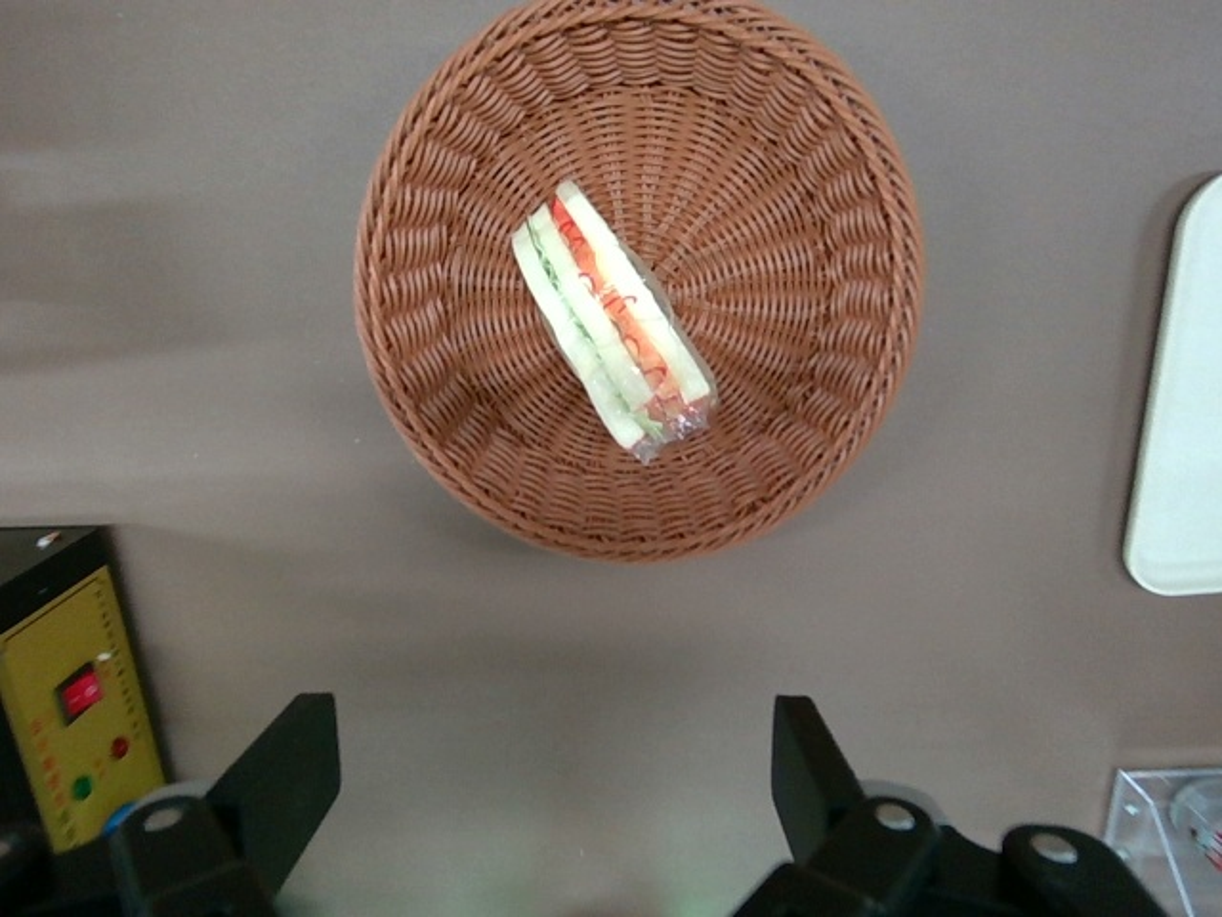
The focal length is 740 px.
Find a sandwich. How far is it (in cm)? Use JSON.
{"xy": [608, 316], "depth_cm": 34.4}
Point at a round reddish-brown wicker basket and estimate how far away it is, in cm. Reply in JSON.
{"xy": [802, 402], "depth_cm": 43.5}
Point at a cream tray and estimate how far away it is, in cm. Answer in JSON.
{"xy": [1179, 383], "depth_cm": 45.2}
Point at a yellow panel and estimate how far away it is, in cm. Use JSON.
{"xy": [67, 709], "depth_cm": 43.5}
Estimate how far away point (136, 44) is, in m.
0.393
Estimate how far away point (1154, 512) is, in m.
0.478
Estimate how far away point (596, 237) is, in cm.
36.0
